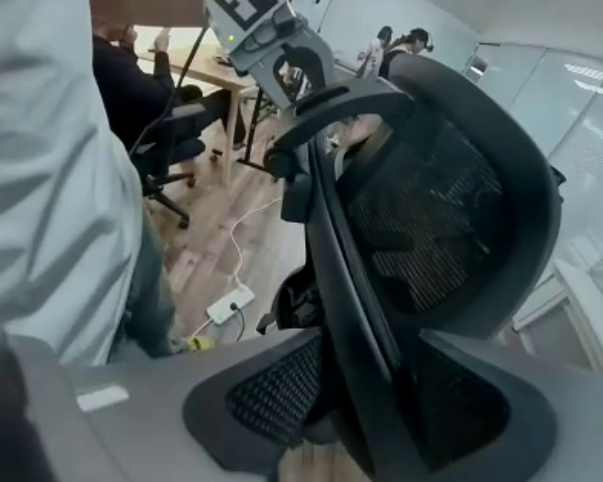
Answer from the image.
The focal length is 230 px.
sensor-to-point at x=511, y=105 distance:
1.8 meters
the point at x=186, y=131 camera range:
1.1 meters
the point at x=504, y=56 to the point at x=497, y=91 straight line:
0.7 meters
